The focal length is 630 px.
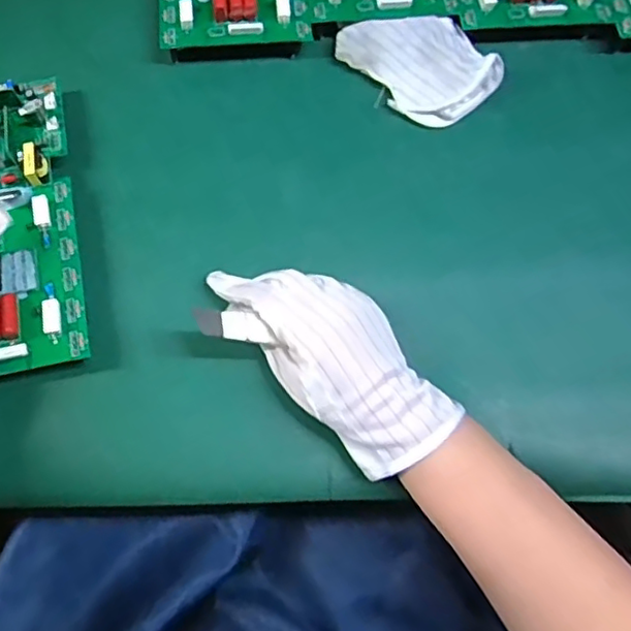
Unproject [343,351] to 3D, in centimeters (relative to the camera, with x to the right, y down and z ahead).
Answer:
(1.4, 1.8, 40.1)

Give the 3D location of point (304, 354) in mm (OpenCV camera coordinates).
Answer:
(-10, 20, 397)

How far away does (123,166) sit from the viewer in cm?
48.0

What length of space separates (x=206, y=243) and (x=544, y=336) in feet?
0.840

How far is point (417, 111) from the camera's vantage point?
0.503 m

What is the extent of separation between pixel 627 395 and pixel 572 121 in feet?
0.699

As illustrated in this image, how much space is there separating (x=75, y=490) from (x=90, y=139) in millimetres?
261

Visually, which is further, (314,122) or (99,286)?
(314,122)

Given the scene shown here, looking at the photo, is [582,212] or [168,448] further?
[582,212]

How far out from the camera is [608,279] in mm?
516

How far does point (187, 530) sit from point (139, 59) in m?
0.380

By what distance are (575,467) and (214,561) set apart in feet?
0.832

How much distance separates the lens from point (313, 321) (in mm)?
403

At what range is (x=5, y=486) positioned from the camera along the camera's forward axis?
42.7 cm

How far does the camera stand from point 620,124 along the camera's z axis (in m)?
0.540

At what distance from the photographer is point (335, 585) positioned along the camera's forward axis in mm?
531

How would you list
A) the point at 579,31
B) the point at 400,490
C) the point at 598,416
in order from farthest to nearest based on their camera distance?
the point at 579,31 > the point at 598,416 > the point at 400,490

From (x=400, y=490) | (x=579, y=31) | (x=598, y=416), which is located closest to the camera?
(x=400, y=490)

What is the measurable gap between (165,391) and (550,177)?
0.343 meters

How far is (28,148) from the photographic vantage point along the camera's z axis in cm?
41.4

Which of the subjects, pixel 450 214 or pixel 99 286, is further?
pixel 450 214

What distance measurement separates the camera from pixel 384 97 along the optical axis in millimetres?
505

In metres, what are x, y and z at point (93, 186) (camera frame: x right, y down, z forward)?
(-0.176, -0.103, 0.467)
